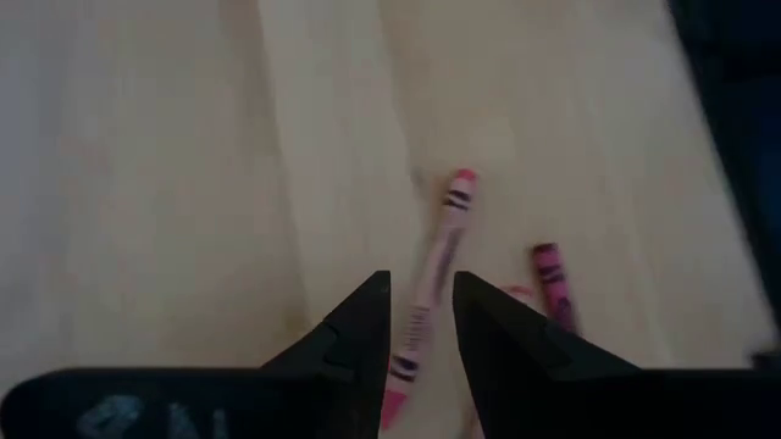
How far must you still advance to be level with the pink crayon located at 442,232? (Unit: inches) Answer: 1.6 in.
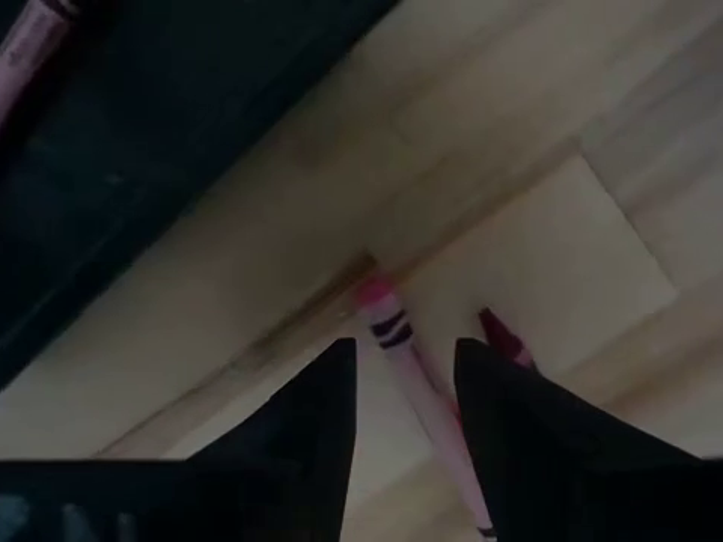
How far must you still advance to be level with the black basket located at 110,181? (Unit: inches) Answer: 0.8 in.
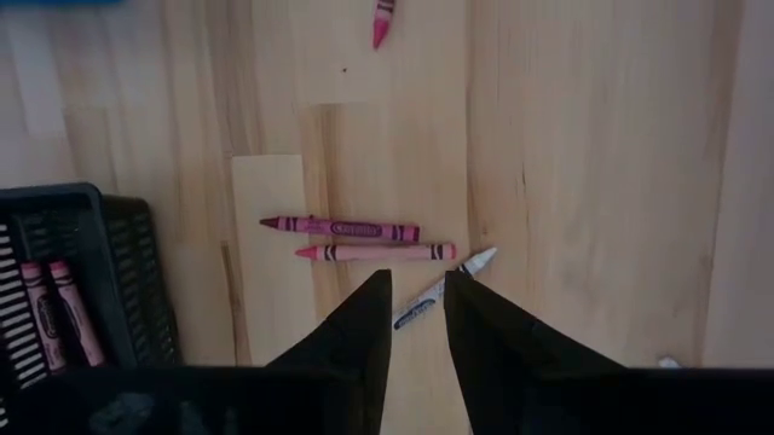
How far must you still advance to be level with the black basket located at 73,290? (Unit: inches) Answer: 4.4 in.
